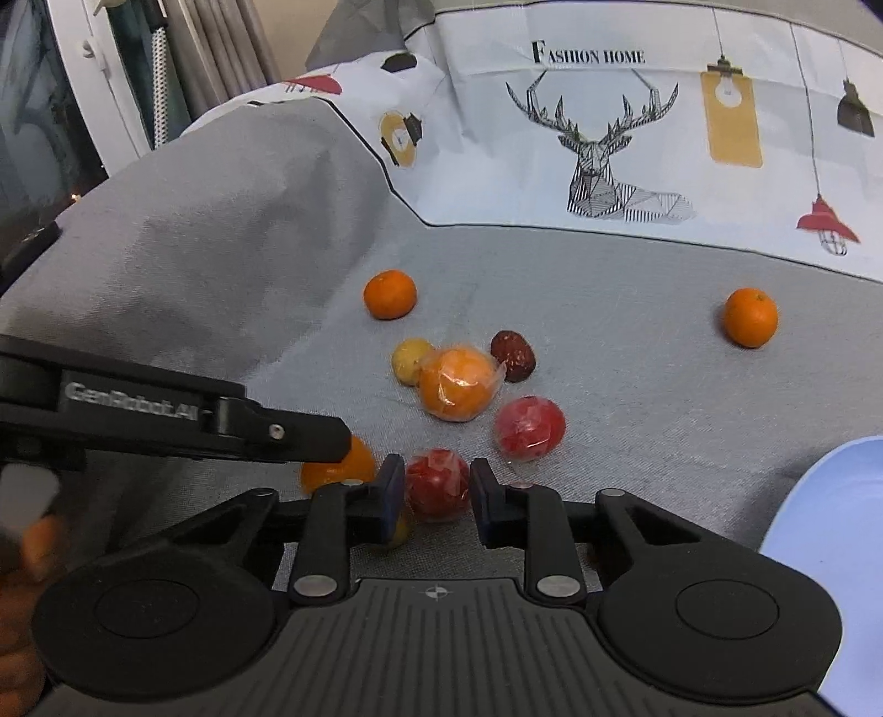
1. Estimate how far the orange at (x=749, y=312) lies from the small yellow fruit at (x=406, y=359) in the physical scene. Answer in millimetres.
212 mm
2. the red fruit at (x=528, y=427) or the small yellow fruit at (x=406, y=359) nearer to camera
The red fruit
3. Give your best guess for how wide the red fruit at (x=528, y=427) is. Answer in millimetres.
34 mm
